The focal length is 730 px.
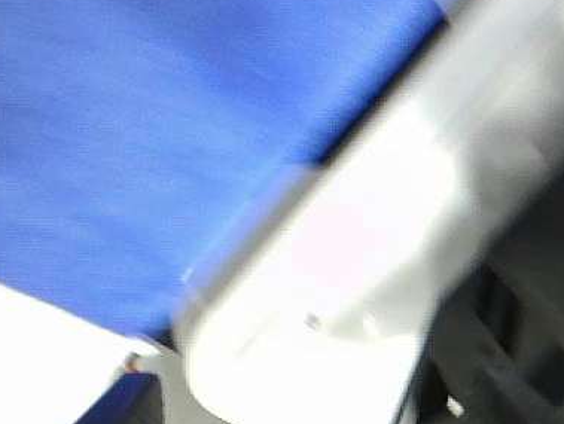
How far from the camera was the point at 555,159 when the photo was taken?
424 millimetres

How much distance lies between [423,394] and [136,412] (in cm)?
34.2

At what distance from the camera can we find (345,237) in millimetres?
405

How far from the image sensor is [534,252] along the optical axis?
0.403m

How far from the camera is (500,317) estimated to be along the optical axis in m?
0.416

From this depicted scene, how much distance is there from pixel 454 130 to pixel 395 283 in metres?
0.101

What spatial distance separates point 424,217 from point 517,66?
9.6 cm

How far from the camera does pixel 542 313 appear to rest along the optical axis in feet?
1.226

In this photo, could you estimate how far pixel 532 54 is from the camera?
0.383 m

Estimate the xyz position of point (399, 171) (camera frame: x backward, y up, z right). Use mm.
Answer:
(-396, 22, 64)

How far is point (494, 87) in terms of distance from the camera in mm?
387

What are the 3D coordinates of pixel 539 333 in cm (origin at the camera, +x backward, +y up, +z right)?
(-38.0, -6.4, 13.5)

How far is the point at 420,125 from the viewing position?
385 millimetres

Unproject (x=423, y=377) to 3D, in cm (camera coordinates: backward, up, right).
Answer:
(-43.0, -9.8, 8.4)

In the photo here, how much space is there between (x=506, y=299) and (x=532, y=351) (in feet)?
0.160

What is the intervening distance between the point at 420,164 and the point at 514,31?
8.2 centimetres

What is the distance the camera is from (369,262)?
42.1cm
